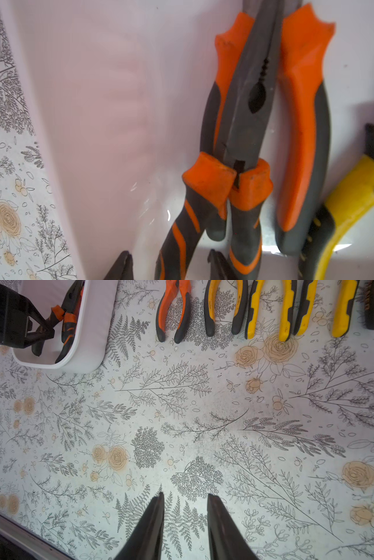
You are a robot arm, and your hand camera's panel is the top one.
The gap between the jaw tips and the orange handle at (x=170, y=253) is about 1 cm.
